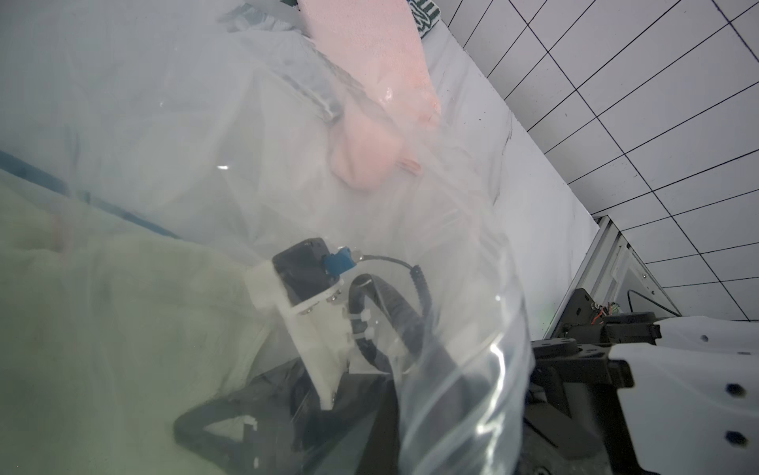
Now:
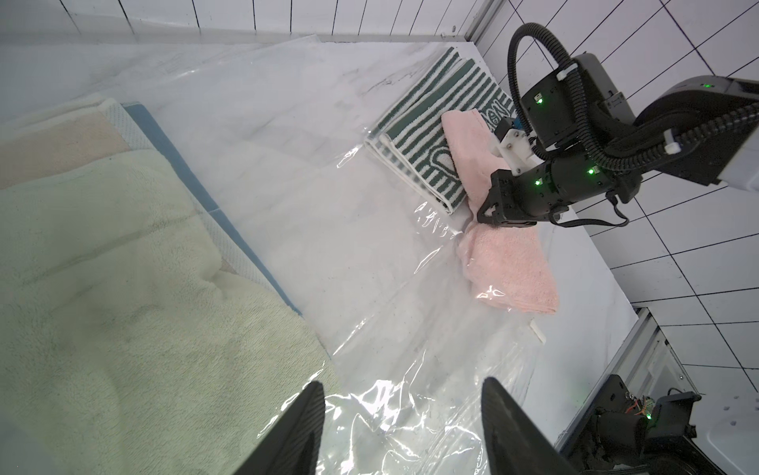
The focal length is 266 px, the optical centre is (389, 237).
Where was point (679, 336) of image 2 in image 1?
[640, 237]
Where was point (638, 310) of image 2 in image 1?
[599, 220]
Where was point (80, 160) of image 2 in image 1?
out of view
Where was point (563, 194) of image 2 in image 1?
moved
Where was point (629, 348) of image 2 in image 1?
[593, 259]
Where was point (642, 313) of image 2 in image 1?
[603, 222]
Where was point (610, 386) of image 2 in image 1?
[575, 301]
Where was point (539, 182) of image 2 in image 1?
moved
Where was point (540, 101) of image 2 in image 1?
moved
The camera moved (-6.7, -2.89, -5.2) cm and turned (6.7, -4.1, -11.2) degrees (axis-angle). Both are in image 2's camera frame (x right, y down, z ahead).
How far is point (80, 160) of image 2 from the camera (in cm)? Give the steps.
Same point in image 1: out of view, so can't triangulate
Depth ~ 25.8 cm
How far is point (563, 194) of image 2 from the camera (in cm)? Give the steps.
Same point in image 1: it moved, so can't triangulate
Depth ~ 28.9 cm
